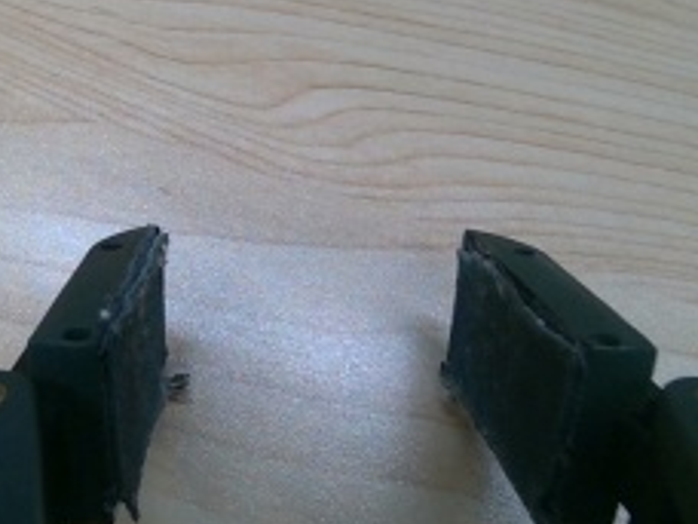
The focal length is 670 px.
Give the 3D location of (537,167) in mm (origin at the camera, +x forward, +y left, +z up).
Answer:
(136, -36, 19)

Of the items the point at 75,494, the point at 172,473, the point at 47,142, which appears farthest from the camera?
the point at 47,142

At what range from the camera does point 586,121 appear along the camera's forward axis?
0.143m

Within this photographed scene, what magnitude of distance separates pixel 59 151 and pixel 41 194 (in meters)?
0.010

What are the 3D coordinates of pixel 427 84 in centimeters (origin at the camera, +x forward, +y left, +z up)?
(14.3, -1.6, 3.7)

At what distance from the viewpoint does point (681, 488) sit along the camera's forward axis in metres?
0.064

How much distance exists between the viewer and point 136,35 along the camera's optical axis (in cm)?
14.0

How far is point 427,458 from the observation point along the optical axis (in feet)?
0.343

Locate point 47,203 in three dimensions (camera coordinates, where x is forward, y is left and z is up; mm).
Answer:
(117, 56, 11)

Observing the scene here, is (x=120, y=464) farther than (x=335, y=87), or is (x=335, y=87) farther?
(x=335, y=87)

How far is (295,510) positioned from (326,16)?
105 millimetres

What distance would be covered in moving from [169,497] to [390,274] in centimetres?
5.2

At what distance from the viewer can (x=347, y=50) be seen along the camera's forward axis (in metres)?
0.145

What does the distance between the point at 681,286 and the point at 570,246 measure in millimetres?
20

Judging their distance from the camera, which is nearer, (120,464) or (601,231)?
(120,464)

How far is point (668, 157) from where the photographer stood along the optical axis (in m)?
0.141

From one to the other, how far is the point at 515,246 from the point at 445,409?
0.031 m

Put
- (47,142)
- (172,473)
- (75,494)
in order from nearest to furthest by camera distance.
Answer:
(75,494)
(172,473)
(47,142)

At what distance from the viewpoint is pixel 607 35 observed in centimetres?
15.7

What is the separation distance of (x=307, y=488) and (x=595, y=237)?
70mm

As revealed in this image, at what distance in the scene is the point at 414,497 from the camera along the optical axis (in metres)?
0.101

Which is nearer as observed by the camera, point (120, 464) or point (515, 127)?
point (120, 464)

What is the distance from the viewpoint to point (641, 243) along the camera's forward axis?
5.11 inches
